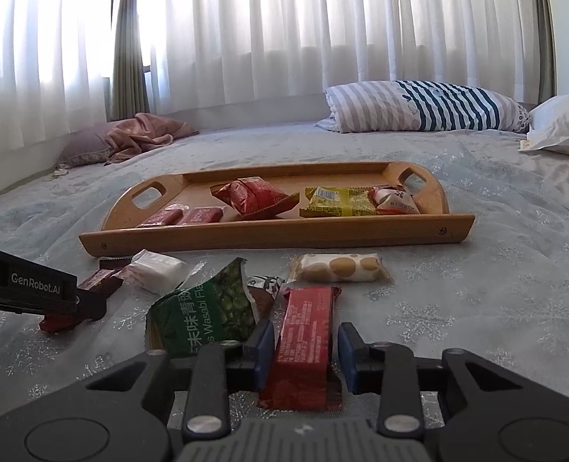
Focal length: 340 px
### Depth of point (545, 41) from the viewer? Report lengths in inches.
roughly 48.5 in

### How far from the camera would you say the curtains seen at (309, 25) is? Report lengths in inches. (Use "null" if it's out of view.)
roughly 59.7 in

### Work out how far point (380, 26) is from the camera's viewpoint. Report lengths in inches.
roughly 57.1 in

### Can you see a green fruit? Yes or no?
no

### Is the gap between the camera and the red snack bar seen at (309, 333) smaller than 2 in? Yes or no? (Use "null" if it's out of view.)
no

